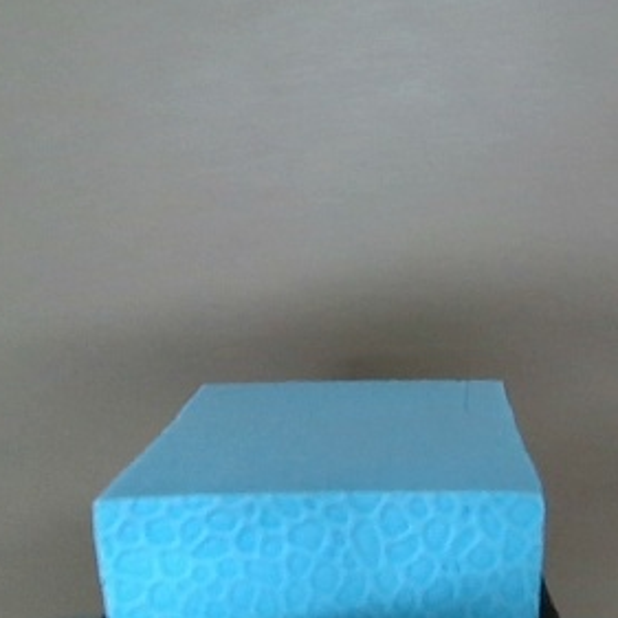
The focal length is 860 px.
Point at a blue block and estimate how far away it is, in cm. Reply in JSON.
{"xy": [319, 550], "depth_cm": 11.5}
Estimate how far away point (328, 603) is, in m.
0.116
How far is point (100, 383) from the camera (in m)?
0.255
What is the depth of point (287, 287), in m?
0.253
